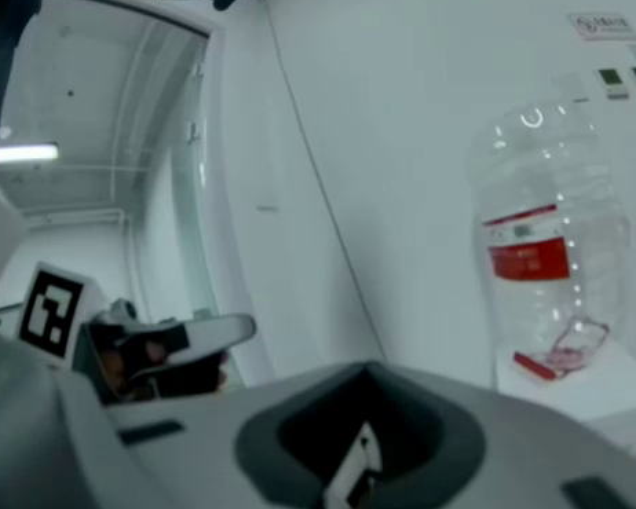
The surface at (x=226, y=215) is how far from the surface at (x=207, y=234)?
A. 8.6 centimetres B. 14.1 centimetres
A. 8.6 centimetres
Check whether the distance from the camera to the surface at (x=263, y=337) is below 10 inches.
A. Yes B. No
B. No
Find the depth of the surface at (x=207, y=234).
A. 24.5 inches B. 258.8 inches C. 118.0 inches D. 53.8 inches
A. 24.5 inches
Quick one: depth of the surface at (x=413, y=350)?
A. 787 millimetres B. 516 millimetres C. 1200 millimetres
B. 516 millimetres
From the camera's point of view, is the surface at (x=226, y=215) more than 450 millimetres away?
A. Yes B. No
A. Yes
